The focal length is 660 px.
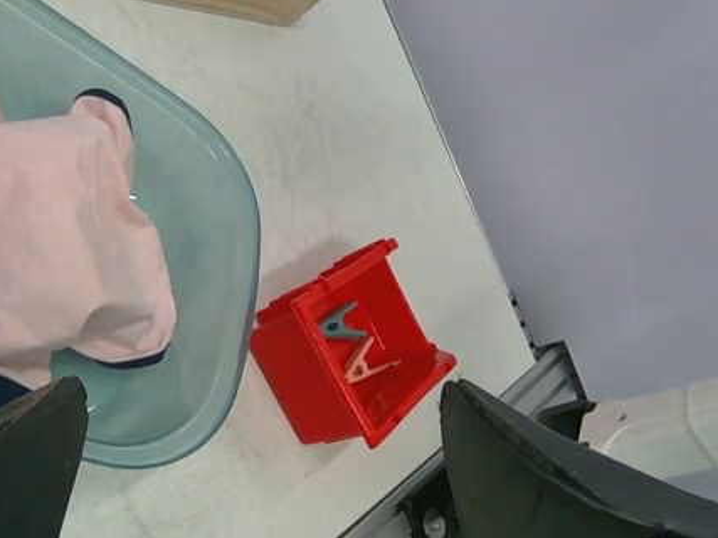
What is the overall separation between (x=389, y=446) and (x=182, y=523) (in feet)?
0.748

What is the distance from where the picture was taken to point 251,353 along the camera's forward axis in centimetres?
51.1

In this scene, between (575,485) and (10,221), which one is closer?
(575,485)

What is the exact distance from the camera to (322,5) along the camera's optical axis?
29.08 inches

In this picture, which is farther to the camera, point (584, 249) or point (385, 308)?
point (584, 249)

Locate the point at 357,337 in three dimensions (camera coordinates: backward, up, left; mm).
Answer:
(-582, -60, 2)

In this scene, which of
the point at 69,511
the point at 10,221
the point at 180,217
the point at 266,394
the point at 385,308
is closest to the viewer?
the point at 10,221

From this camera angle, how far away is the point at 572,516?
0.085 m

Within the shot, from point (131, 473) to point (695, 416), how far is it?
38.9 cm

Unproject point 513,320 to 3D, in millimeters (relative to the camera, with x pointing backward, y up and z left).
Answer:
(-835, -64, -188)

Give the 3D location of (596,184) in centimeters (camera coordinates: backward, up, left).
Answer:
(-82.3, 9.9, -27.8)

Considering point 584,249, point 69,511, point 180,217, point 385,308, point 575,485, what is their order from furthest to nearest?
1. point 584,249
2. point 385,308
3. point 180,217
4. point 69,511
5. point 575,485

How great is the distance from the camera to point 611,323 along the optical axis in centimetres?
84.9

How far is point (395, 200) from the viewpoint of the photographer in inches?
28.59

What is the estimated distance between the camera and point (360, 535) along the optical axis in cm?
53.3

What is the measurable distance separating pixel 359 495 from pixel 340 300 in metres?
0.168

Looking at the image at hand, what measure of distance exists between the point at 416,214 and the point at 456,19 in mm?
288

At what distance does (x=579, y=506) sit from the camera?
8.3 cm

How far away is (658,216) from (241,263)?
557mm

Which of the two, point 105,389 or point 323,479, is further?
point 323,479

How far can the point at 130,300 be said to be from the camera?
1.214 feet

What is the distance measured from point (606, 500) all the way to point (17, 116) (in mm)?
436

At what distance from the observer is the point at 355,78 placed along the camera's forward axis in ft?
2.435
